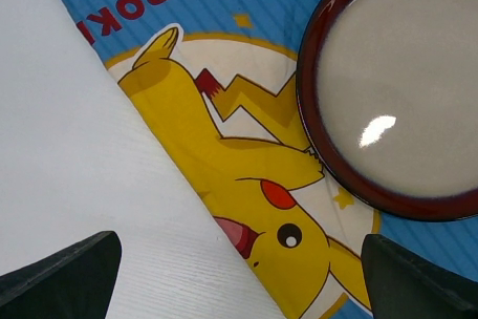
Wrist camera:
**Question:** Quick check: fingertips to the plate at [438, 72], along the approach axis, how far, in meters?
**Answer:** For the fingertips to be even with the plate at [438, 72], the arm must advance 0.182 m.

**Question:** Should the jaws be shifted right to match up with the plate at [438, 72]?
**Answer:** yes

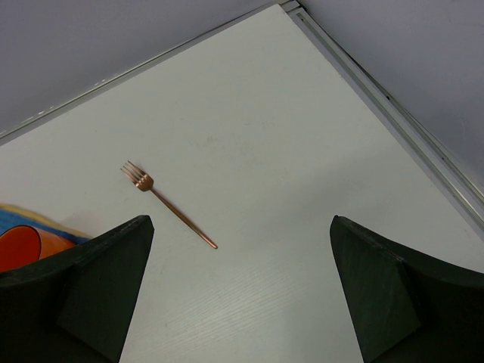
**Question:** Quick check: fingertips to the fork at [170, 206], along the approach axis, how far, in meters?
**Answer:** For the fingertips to be even with the fork at [170, 206], the arm must advance 0.188 m.

**Question:** Should the jaws be shifted right to match up with the orange cup at [19, 245]?
**Answer:** no

